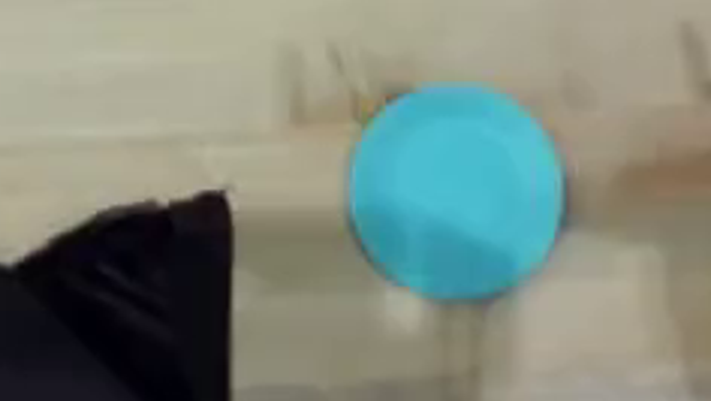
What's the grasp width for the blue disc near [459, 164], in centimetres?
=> 11.5 centimetres
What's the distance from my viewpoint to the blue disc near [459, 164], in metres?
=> 0.593 metres
